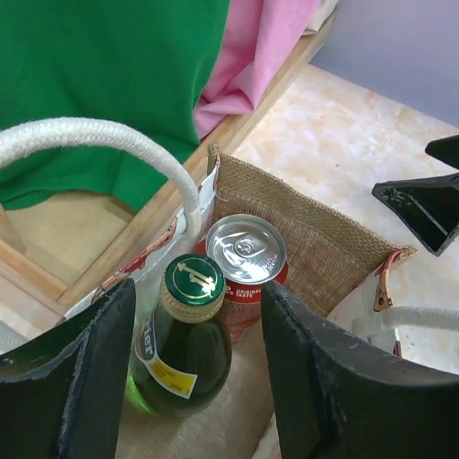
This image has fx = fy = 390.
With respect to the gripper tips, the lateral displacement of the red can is 3 centimetres right.
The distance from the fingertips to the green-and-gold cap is 1 centimetre.
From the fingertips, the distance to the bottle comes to 6 centimetres.
